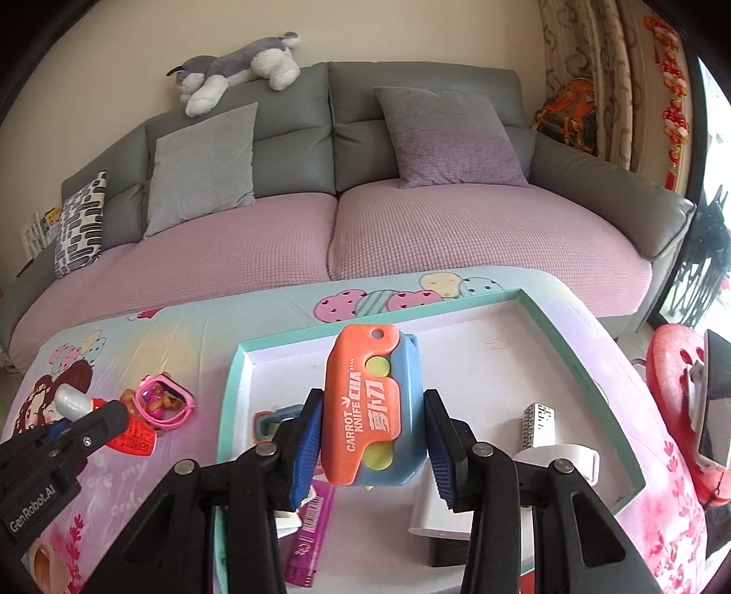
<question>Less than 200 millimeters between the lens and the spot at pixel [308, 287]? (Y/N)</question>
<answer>N</answer>
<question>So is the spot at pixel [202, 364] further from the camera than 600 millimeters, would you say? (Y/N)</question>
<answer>N</answer>
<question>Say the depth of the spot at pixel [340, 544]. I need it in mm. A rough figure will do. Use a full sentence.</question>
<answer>The distance from the camera to the spot at pixel [340, 544] comes out to 140 millimeters.</answer>
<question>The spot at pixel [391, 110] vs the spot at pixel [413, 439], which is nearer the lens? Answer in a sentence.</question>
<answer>Of the two, the spot at pixel [391, 110] and the spot at pixel [413, 439], the one nearest the camera is the spot at pixel [413, 439].</answer>
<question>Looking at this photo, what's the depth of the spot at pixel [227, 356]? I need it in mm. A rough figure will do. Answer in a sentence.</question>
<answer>Judging by eye, the spot at pixel [227, 356] is 275 millimeters from the camera.</answer>
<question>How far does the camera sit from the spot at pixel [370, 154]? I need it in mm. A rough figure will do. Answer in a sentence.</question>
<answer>The distance between the lens and the spot at pixel [370, 154] is 756 millimeters.</answer>
